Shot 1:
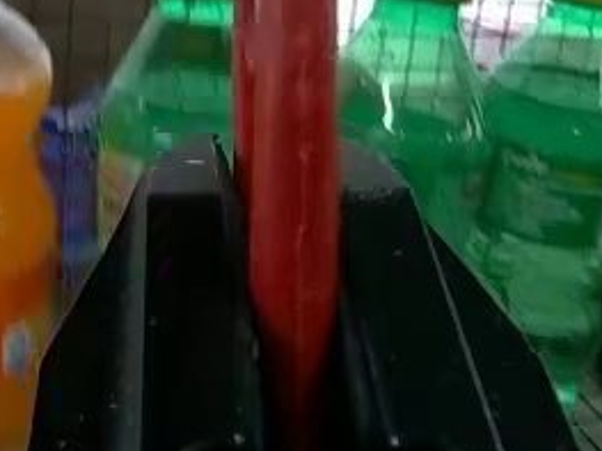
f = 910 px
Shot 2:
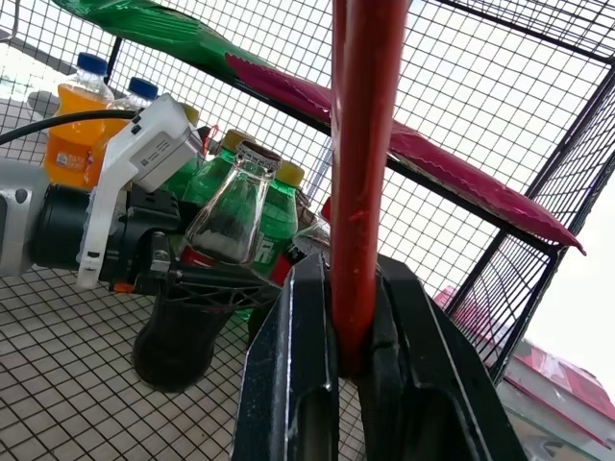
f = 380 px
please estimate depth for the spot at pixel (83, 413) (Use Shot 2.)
219 millimeters.
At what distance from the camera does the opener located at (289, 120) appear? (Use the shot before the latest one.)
63 millimeters.
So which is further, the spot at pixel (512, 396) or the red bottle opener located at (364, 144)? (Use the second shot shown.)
The spot at pixel (512, 396).
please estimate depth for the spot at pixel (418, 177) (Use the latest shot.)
154 millimeters.
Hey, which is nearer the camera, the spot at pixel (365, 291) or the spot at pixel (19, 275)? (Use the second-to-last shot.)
The spot at pixel (365, 291).
